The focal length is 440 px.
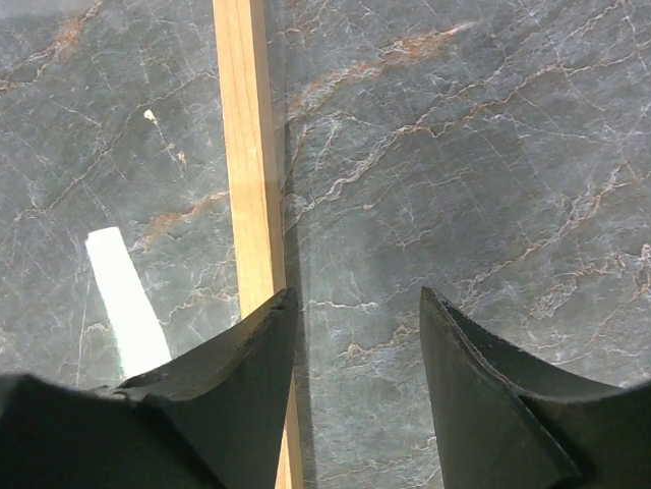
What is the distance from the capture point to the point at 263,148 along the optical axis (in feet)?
0.607

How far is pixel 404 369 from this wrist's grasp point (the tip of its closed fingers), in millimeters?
60

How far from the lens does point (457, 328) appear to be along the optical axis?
102 millimetres

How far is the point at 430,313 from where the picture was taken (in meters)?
0.124

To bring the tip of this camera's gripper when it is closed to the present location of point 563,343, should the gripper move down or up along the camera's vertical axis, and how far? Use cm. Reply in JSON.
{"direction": "down", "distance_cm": 2.3}

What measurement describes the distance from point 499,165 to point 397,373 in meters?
0.098

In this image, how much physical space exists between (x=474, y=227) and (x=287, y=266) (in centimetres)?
8.3

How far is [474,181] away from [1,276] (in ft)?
0.795

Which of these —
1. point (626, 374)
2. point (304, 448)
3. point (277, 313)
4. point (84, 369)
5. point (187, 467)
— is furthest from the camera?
point (84, 369)

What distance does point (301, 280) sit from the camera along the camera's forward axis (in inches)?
7.82

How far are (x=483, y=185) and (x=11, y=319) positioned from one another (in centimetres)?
24.7

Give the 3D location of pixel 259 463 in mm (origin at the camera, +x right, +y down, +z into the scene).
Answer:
(-14, 47, 96)

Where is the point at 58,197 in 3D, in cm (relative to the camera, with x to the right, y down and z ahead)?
(-13.1, -2.3, 22.8)

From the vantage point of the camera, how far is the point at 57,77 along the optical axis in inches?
8.70

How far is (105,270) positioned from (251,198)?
0.093 meters

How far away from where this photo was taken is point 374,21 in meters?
0.179

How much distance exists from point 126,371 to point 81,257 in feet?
0.200

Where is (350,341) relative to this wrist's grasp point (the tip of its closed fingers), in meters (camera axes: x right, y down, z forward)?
(0.000, 0.026, 0.046)

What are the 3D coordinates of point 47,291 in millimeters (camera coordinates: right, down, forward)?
(-141, 24, 235)

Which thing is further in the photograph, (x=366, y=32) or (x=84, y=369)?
(x=84, y=369)

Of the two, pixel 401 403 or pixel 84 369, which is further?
pixel 84 369

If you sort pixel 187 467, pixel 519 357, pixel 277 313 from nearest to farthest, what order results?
pixel 187 467 → pixel 519 357 → pixel 277 313

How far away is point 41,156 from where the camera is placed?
228mm

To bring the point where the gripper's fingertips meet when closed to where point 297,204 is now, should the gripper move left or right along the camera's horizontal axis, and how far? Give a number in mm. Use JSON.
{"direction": "left", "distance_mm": 23}

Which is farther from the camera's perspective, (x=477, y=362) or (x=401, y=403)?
(x=401, y=403)

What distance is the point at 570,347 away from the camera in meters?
0.171

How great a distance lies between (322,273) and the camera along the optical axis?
7.70 inches
